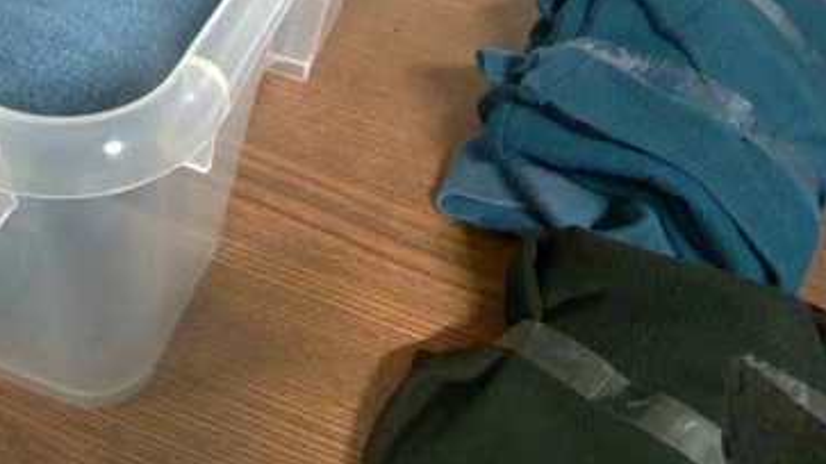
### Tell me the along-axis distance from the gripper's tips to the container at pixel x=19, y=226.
6.1 centimetres

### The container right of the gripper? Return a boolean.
false

